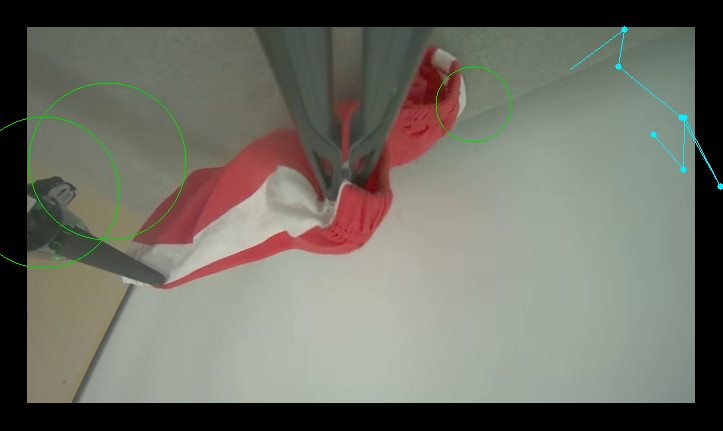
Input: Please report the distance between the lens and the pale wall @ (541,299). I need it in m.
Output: 0.258 m
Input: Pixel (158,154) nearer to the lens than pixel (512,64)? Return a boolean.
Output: false
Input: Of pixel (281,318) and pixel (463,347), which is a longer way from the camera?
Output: pixel (281,318)
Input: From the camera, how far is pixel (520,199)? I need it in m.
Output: 0.312 m
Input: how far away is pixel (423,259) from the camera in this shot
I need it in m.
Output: 0.346 m
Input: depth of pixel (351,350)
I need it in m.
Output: 0.346 m
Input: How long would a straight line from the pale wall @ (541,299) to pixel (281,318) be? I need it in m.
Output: 0.363 m
